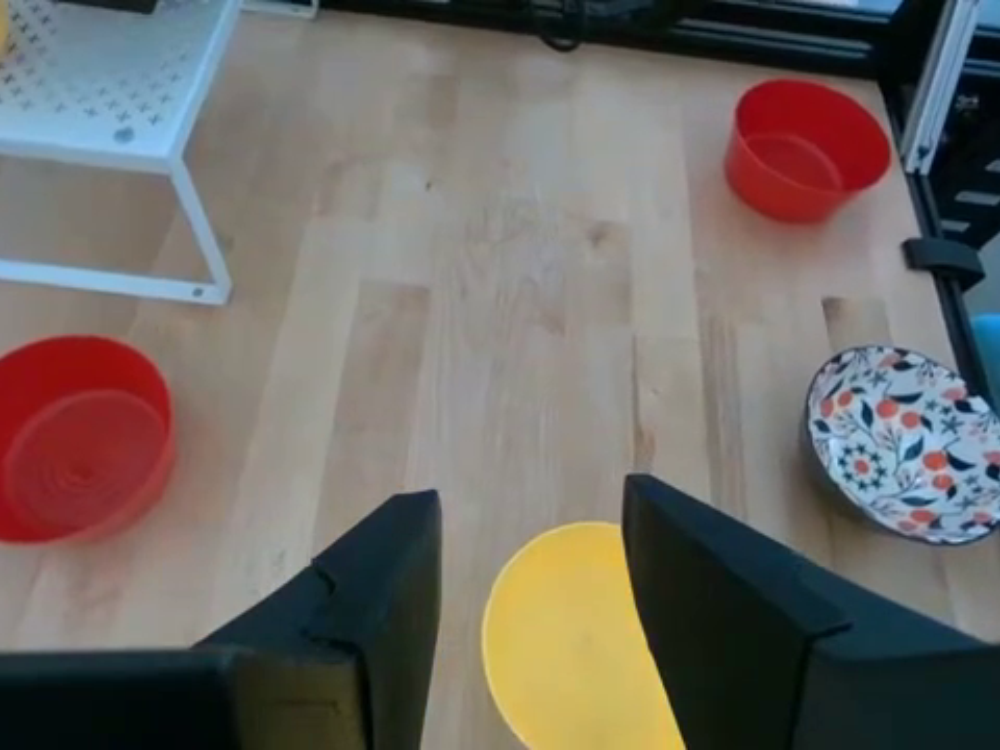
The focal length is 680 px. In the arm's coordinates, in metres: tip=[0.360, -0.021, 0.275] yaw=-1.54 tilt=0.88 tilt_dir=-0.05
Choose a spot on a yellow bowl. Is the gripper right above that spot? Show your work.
Yellow bowl: at (567, 659)
Going straight down, the gripper lands at: (431, 686)
Error right in the picture ≈ 0.071 m
Error up in the picture ≈ 0.013 m
Picture right, in the arm's axes = (cos(yaw), sin(yaw)) = (cos(-1.54), sin(-1.54)) = (0.031, -1.000)
Picture up, in the arm's axes = (-sin(yaw), cos(yaw)) = (1.000, 0.031)
Move = error right × picture right + error up × picture up = 0.071 × (0.031, -1.000) + 0.013 × (1.000, 0.031) = (0.015, -0.071) m
Target = tip + move = (0.360, -0.021) + (0.015, -0.071) = (0.375, -0.092) m
Length of the move = √(0.015² + (-0.071)²) = 0.073 m
Lined up (within 0.02 m)? 0.073 ≥ 0.02, so no
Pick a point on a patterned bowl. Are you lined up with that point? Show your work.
Patterned bowl: at (905, 434)
Going straight down, the gripper lands at: (431, 686)
Error right in the picture ≈ 0.291 m
Error up in the picture ≈ 0.144 m
Picture right, in the arm's axes = (cos(yaw), sin(yaw)) = (cos(-1.54), sin(-1.54)) = (0.031, -1.000)
Picture up, in the arm's axes = (-sin(yaw), cos(yaw)) = (1.000, 0.031)
Move = error right × picture right + error up × picture up = 0.291 × (0.031, -1.000) + 0.144 × (1.000, 0.031) = (0.153, -0.287) m
Target = tip + move = (0.360, -0.021) + (0.153, -0.287) = (0.513, -0.308) m
Length of the move = √(0.153² + (-0.287)²) = 0.325 m
Lined up (within 0.02 m)? 0.325 ≥ 0.02, so no
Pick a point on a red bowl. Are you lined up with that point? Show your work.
Red bowl: at (53, 455)
Going straight down, the gripper lands at: (431, 686)
Error right in the picture ≈ -0.222 m
Error up in the picture ≈ 0.118 m
Picture right, in the arm's axes = (cos(yaw), sin(yaw)) = (cos(-1.54), sin(-1.54)) = (0.031, -1.000)
Picture up, in the arm's axes = (-sin(yaw), cos(yaw)) = (1.000, 0.031)
Move = error right × picture right + error up × picture up = -0.222 × (0.031, -1.000) + 0.118 × (1.000, 0.031) = (0.111, 0.226) m
Target = tip + move = (0.360, -0.021) + (0.111, 0.226) = (0.471, 0.205) m
Length of the move = √(0.111² + 0.226²) = 0.252 m
Lined up (within 0.02 m)? 0.252 ≥ 0.02, so no
